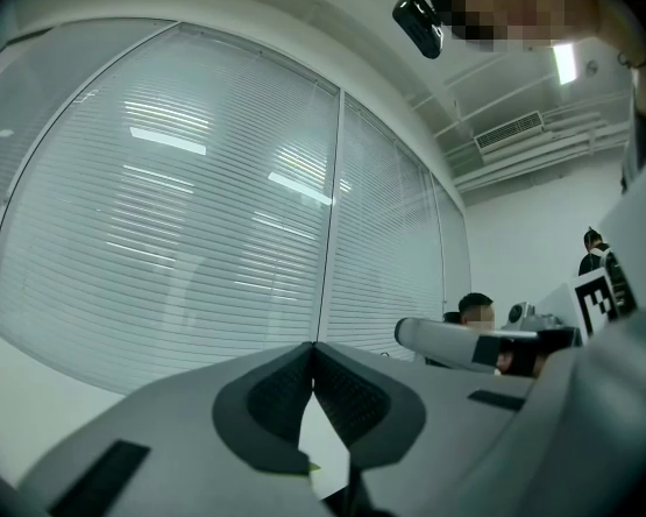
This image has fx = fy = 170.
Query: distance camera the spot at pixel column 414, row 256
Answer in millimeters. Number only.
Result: 992
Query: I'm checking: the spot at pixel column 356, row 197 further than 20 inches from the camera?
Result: Yes.
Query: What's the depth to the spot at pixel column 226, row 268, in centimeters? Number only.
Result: 42.8
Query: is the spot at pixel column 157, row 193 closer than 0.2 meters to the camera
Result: No.
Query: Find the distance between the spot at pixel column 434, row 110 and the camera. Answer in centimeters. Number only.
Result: 163.4
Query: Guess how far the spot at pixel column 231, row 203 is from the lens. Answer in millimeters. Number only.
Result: 454
